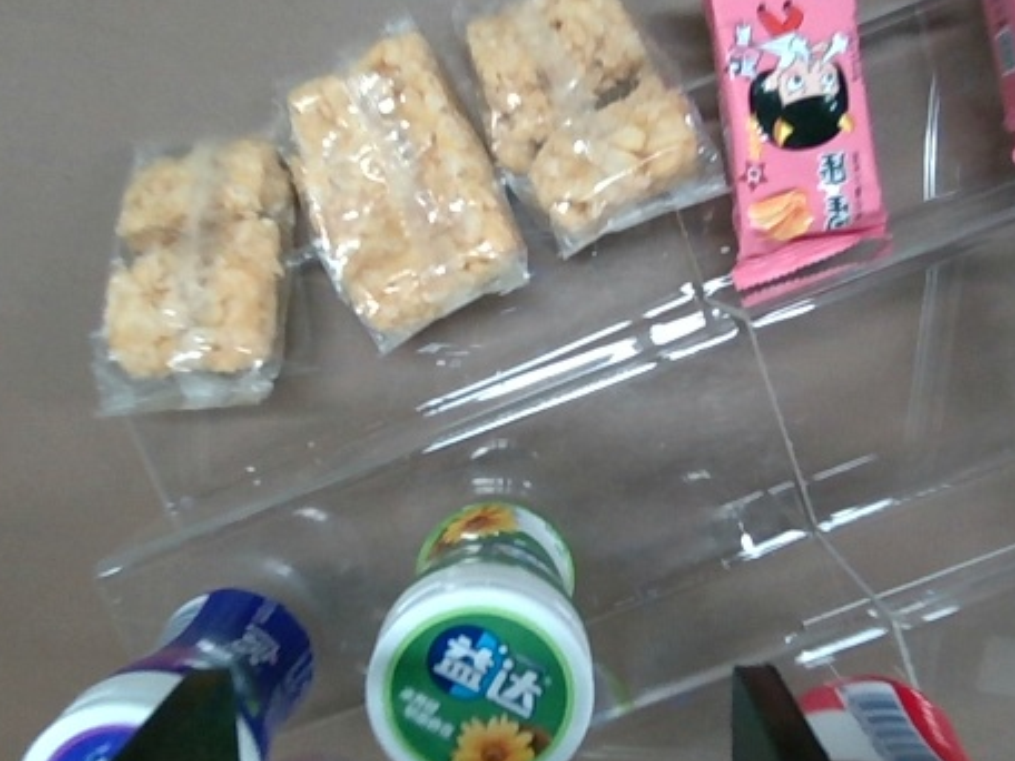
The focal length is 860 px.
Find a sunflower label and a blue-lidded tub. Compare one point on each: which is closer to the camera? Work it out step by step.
Sunflower label: pixel (481, 675), depth ≈ 20.4 cm
Blue-lidded tub: pixel (234, 639), depth ≈ 25.6 cm
Depths: 20.4 < 25.6
Closer to the camera: sunflower label
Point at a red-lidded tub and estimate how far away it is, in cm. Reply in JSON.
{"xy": [893, 737], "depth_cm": 19.7}
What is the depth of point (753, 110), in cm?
29.0
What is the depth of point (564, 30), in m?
0.320
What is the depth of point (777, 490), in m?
0.372
